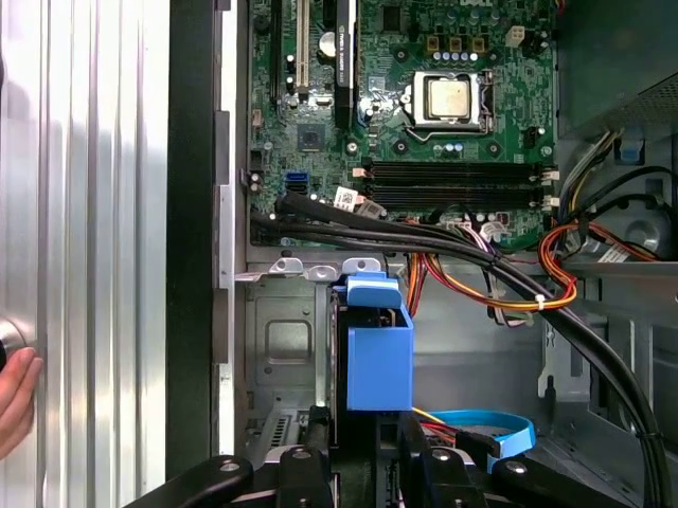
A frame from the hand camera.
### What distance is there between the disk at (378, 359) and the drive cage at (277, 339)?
around 225 mm

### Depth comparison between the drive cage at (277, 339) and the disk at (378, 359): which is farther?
the drive cage

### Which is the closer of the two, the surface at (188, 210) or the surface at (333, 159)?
the surface at (188, 210)

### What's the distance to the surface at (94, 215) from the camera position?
around 341 mm

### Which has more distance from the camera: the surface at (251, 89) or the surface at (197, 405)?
the surface at (251, 89)

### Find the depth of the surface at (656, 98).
around 263 mm

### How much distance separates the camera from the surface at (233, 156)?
around 180 mm

